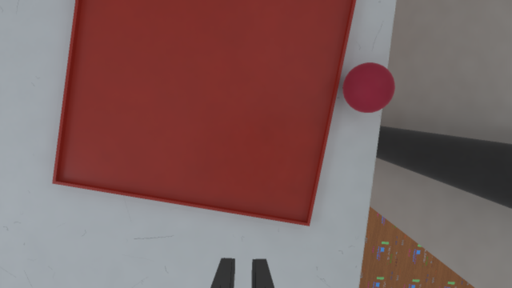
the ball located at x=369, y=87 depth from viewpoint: 34.1 centimeters.
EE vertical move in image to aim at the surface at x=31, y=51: Up.
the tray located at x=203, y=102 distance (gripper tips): 26.6 centimeters.
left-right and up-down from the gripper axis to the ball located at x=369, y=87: Right: 11.9 centimeters and up: 0.7 centimeters.
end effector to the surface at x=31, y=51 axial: 27.5 centimeters.
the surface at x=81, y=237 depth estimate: 39.8 centimeters.
